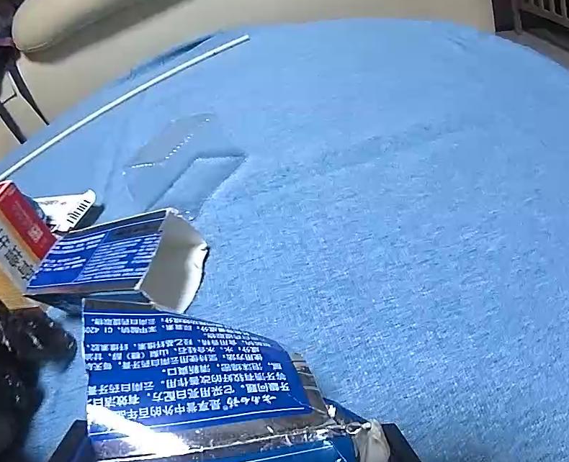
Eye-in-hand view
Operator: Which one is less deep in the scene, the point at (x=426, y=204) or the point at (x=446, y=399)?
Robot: The point at (x=446, y=399)
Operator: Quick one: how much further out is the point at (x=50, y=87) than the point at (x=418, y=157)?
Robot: 46.6 cm
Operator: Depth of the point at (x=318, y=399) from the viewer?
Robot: 11.3 cm
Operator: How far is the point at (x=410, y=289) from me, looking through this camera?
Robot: 19.1 cm
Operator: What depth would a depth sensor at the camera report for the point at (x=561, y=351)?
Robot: 14.5 cm
